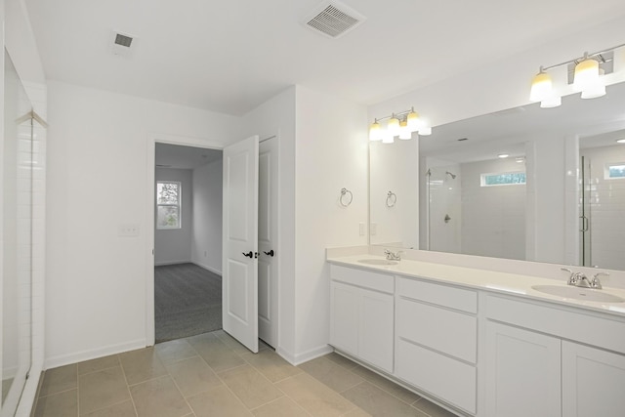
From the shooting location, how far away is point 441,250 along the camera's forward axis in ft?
8.96

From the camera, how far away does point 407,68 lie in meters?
2.51

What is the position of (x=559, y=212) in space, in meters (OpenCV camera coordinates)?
(1.62, 0.03, 2.13)

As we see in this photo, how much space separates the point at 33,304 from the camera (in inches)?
96.0

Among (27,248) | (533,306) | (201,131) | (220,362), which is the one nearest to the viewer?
(533,306)

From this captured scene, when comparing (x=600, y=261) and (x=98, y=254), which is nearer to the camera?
(x=600, y=261)

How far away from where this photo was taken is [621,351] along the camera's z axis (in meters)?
1.45

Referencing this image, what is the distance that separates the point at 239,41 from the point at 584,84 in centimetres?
208

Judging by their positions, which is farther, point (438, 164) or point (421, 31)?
point (438, 164)

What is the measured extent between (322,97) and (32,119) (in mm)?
2219

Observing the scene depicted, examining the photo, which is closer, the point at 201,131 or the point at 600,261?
the point at 600,261

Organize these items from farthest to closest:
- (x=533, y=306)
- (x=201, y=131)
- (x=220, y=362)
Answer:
(x=201, y=131) → (x=220, y=362) → (x=533, y=306)

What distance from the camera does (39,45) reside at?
213 centimetres

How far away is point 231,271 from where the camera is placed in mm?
3441

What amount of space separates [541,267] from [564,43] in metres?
1.42

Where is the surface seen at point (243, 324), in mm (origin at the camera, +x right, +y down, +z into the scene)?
(-676, 1142, 3182)

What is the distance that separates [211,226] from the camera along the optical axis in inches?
280

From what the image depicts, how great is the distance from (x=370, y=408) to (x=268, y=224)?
5.79 feet

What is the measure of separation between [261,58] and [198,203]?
19.8 feet

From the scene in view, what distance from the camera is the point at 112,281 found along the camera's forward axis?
9.76 feet

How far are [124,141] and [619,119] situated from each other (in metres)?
3.74

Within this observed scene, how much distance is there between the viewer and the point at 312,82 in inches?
108

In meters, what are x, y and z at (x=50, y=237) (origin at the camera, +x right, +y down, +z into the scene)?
(-2.19, 0.24, 2.70)
